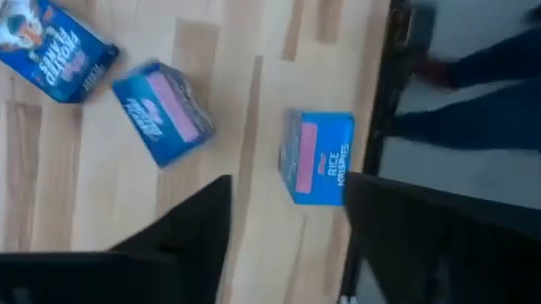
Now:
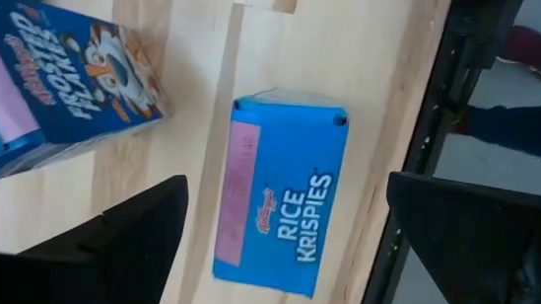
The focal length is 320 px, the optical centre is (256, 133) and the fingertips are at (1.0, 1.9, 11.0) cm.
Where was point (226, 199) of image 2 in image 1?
[302, 161]
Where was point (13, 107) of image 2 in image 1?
[186, 125]
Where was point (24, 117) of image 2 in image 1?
[192, 131]
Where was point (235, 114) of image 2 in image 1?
[303, 122]
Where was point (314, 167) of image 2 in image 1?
[342, 140]
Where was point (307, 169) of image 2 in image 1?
[339, 141]
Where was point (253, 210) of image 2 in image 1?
[316, 164]
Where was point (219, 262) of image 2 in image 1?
[298, 194]
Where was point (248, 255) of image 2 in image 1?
[314, 186]
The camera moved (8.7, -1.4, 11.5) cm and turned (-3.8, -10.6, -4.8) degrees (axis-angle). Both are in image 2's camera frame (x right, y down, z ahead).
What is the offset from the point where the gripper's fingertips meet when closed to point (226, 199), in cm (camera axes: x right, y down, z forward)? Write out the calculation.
Match in image 1: (302, 161)
Lens distortion: small
Corrected for the turn = (302, 161) rotated by (3.8, 10.6, 4.8) degrees = (363, 147)
Disparity in x = 363 - 226 = 137 px
Pixels from centre = 363 - 256 = 107 px
Depth = (focal length · move right - pixels from centre · move ahead) / disparity = (320 · 8.7 - 107 · 11.5) / 137 = (2784 - 1230.5) / 137 = 1553.5 / 137 = 11.3 cm
Right of the camera = (x - centre x) · depth / focal length = (226 - 256) · 11.3 / 320 = -1.1 cm
Down from the camera = (y - centre y) · depth / focal length = (199 - 133) · 11.3 / 320 = 2.3 cm
From the fingertips = (right, down, depth) - fingertips = (-1.1, 2.3, 11.3) - (1.0, 1.9, 11.0) = (-2.1, 0.4, 0.3) cm
Would the fingertips close on that exact spot? maybe
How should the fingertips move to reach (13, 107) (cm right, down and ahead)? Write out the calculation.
Match in image 1: (186, 125)
Lens distortion: small
Corrected for the turn = (186, 125) rotated by (3.8, 10.6, 4.8) degrees = (248, 101)
Disparity in x = 248 - 13 = 235 px
Pixels from centre = 248 - 256 = -8 px
Depth = (focal length · move right - pixels from centre · move ahead) / disparity = (320 · 8.7 - (-8) · 11.5) / 235 = (2784 - (-92)) / 235 = 2876 / 235 = 12.2 cm
Right of the camera = (x - centre x) · depth / focal length = (13 - 256) · 12.2 / 320 = -9.3 cm
Down from the camera = (y - centre y) · depth / focal length = (107 - 133) · 12.2 / 320 = -1.0 cm
From the fingertips = (right, down, depth) - fingertips = (-9.3, -1.0, 12.2) - (1.0, 1.9, 11.0) = (-10.3, -2.9, 1.2) cm
Would the fingertips close on that exact spot? no
